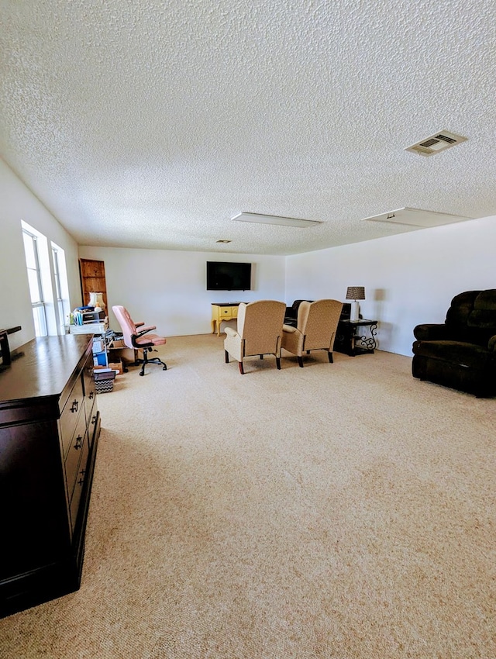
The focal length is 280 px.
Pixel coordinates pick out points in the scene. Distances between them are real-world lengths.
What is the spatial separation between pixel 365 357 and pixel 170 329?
4.56m

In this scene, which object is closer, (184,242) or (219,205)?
(219,205)

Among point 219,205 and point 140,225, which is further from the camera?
point 140,225

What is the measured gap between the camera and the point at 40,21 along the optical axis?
0.97 meters

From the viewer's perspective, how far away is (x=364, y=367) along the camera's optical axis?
4.34 meters

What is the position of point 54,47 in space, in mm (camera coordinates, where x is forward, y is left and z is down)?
(1078, 752, -1096)

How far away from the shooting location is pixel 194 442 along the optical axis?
2303mm

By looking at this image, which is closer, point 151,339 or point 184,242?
point 151,339

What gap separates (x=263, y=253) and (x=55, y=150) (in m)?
5.96

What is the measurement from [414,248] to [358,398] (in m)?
3.14

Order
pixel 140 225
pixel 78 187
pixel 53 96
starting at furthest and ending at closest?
pixel 140 225 > pixel 78 187 > pixel 53 96

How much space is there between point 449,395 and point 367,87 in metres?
3.26

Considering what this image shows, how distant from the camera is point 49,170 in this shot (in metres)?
2.21

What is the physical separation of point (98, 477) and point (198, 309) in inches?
219

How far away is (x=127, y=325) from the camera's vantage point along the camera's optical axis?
4070 mm

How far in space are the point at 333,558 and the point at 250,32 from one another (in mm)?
2232

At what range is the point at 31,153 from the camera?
6.39 feet

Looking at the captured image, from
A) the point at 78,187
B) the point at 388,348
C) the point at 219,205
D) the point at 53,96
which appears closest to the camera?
the point at 53,96

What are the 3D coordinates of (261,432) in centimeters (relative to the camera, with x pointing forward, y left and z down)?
(246, -12, 91)

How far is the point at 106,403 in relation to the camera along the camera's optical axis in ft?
10.1

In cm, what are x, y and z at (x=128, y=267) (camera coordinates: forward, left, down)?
(637, 275, -142)

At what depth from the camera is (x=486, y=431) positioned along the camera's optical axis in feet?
8.02

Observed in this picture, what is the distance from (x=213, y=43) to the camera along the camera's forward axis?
3.47ft
